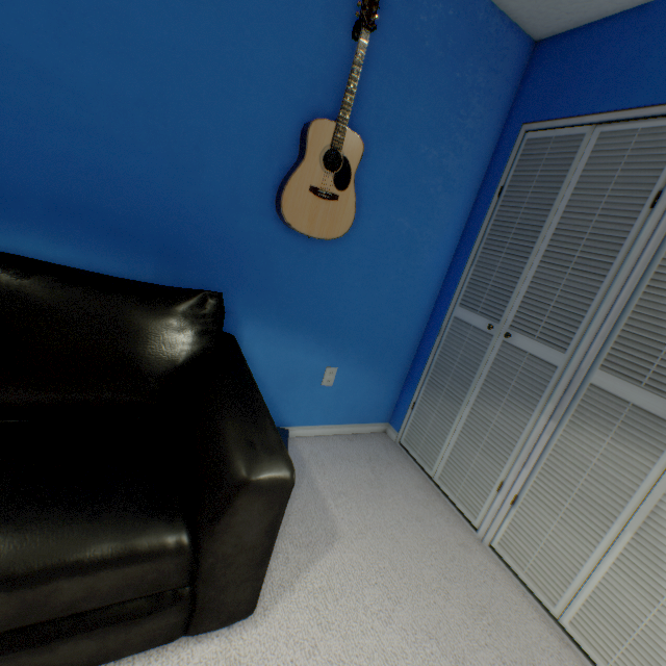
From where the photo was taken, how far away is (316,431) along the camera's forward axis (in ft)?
7.29

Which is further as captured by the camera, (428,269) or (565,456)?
(428,269)

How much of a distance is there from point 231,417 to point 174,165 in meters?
1.03

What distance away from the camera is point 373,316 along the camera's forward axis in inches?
80.3

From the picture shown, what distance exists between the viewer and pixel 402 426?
2375mm

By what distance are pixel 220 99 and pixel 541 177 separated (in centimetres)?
155

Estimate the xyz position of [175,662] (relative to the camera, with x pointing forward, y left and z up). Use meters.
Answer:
(0.99, 0.47, -0.98)

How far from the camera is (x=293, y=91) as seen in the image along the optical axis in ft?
4.58

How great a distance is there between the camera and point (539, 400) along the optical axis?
1581 mm

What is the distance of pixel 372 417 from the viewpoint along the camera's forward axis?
239 centimetres

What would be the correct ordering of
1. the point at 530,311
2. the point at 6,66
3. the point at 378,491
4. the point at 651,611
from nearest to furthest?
the point at 6,66
the point at 651,611
the point at 530,311
the point at 378,491

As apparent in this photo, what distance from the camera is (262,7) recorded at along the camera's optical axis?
49.1 inches

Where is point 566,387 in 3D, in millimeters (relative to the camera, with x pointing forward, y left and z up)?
(1486, -1043, -244)

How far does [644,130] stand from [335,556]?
2.18 m

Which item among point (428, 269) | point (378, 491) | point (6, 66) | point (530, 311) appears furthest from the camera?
point (428, 269)

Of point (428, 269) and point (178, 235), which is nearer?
point (178, 235)

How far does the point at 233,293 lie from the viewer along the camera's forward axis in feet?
5.33

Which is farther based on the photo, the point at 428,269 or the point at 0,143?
the point at 428,269

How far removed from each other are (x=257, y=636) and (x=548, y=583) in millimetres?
1261

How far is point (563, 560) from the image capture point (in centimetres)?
143

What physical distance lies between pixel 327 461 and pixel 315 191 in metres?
1.51

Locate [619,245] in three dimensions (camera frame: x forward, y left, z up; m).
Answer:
(1.37, -1.18, 0.36)

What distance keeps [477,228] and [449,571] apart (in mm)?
1809
